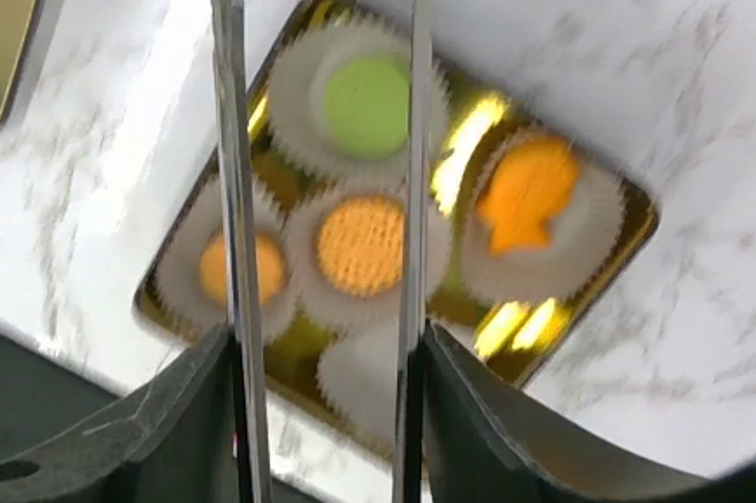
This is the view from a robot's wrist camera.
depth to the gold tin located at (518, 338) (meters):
0.314
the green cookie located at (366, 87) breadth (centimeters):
3.8
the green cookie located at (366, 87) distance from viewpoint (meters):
0.304
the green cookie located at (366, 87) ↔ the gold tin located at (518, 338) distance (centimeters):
13.4
